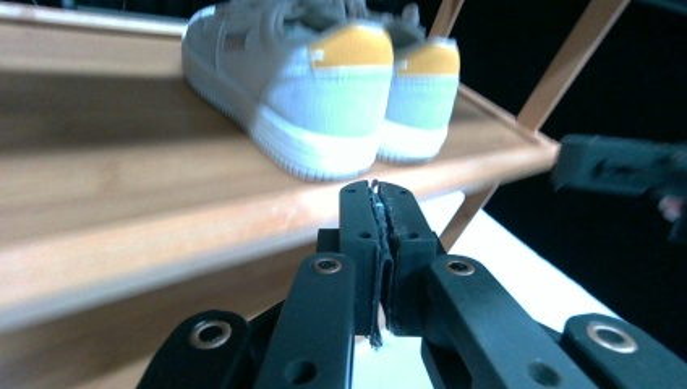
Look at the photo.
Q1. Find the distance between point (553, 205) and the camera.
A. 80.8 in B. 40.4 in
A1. B. 40.4 in

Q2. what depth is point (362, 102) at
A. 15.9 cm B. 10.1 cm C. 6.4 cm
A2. A. 15.9 cm

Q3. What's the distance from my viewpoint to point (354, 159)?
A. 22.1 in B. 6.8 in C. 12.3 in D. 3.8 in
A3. B. 6.8 in

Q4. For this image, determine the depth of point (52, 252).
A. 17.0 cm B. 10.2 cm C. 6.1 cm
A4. B. 10.2 cm

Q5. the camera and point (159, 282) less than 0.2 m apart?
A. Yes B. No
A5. A. Yes

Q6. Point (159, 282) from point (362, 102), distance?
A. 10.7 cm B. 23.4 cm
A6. A. 10.7 cm

